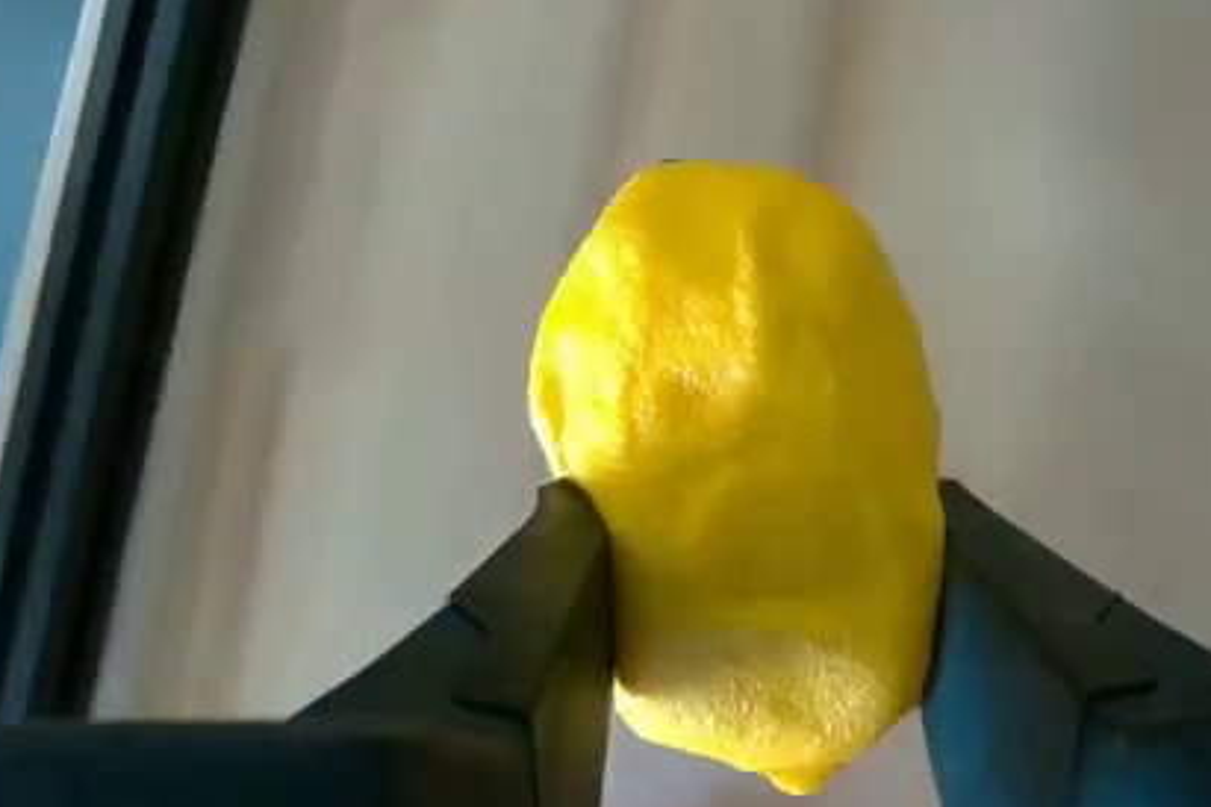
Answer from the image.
A ruler laid along the yellow lemon would read about 2.4 inches.
Edge to edge, the yellow lemon spans 1.3 inches.
